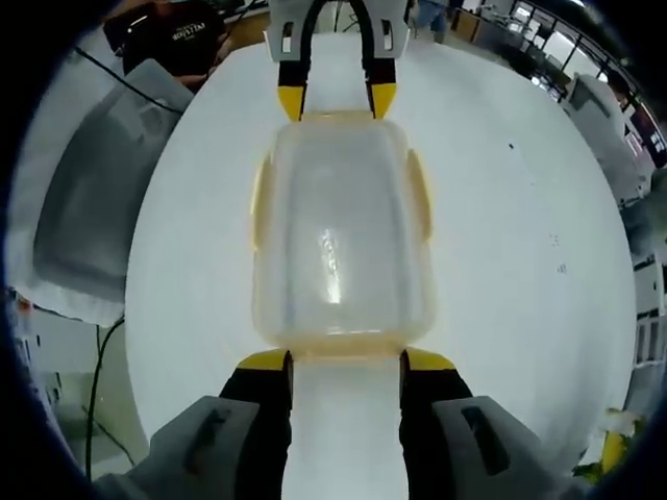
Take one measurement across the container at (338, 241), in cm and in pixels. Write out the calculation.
Actual size ≈ 17.6 cm
Edge pixels: (251, 236), (431, 232)
Apparent size = √((431 - 251)² + (236 - 232)²) = 180 px
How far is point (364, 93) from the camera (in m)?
0.272
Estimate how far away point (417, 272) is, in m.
0.193
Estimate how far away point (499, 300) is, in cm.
18.4
